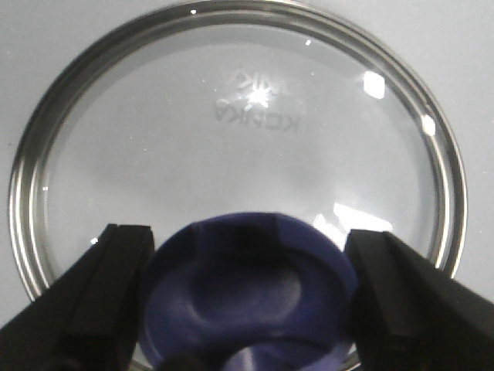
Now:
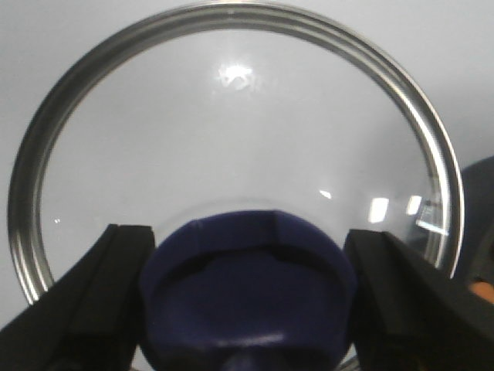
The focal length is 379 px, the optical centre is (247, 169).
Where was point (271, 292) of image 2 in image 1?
moved
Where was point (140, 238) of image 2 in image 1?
on the gripper
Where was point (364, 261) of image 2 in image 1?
on the gripper
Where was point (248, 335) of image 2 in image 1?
moved
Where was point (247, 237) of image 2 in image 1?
moved
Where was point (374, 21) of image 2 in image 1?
out of view
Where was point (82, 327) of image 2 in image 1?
on the gripper
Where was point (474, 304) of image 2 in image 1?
on the gripper
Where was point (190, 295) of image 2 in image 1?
moved
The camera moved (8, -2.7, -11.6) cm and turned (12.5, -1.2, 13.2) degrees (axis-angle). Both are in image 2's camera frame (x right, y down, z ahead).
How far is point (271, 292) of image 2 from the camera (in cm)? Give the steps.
Same point in image 1: it moved, so can't triangulate
Depth ≈ 9.1 cm
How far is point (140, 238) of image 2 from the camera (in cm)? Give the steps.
Same point in image 1: it moves with the camera, so can't triangulate
Depth ≈ 10.5 cm
